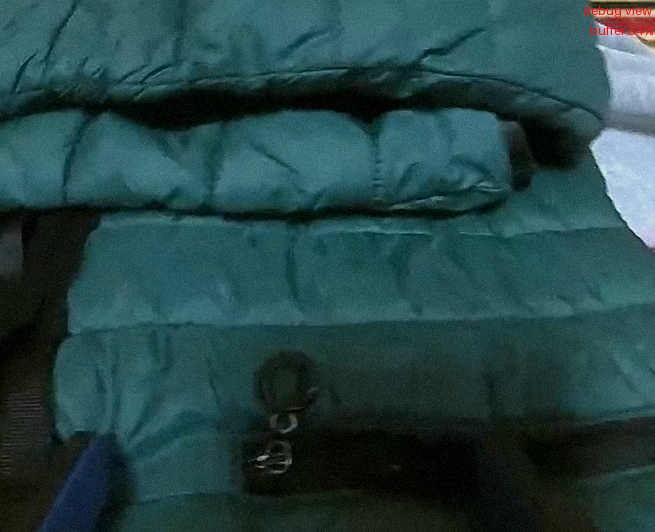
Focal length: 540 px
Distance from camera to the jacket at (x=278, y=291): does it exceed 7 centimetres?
yes
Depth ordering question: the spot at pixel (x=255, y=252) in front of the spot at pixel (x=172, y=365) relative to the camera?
no
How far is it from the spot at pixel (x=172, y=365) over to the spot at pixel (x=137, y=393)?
1.1 centimetres
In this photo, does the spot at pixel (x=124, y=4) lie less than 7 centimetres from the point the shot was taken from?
no
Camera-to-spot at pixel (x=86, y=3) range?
About 15.9 centimetres from the camera.
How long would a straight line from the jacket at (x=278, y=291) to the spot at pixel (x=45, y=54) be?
That's roughly 11.1 centimetres.
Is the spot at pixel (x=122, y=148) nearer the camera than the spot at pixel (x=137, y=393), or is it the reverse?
That's the spot at pixel (x=137, y=393).
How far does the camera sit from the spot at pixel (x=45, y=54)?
I'd estimate 15.1 centimetres.
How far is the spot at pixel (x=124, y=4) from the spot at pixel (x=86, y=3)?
1.6 centimetres
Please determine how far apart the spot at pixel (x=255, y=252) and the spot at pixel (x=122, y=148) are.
About 5.5 centimetres, straight-line.
